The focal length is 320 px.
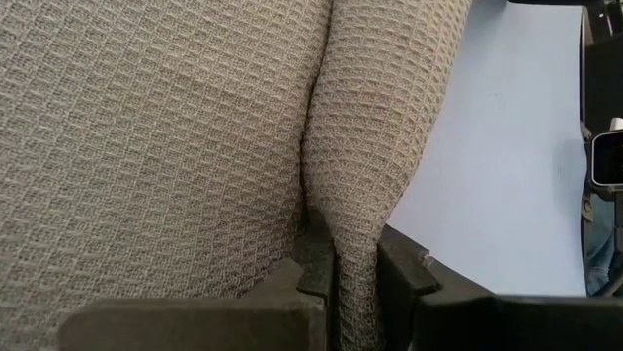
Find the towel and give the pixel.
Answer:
(194, 145)

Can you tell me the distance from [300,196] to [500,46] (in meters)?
0.148

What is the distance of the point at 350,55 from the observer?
0.313 ft

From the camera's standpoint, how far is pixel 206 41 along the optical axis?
3.63 inches

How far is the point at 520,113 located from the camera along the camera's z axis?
179mm

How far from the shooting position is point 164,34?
88mm

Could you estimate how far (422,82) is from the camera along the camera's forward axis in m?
0.089

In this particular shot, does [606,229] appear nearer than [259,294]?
No

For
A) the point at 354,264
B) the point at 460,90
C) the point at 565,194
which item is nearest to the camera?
the point at 354,264

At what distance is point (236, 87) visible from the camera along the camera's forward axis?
0.312 ft

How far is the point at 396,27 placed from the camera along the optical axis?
9.0 centimetres

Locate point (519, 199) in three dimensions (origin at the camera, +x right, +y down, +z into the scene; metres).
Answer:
(0.113, 0.013, 0.171)

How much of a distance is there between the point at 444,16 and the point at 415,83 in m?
0.022

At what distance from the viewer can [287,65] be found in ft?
0.339

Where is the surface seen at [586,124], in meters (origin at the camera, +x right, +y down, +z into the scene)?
(0.203, -0.038, 0.231)

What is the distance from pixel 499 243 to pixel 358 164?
111mm

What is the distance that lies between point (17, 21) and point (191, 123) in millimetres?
43

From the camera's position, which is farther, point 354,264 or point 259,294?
point 354,264
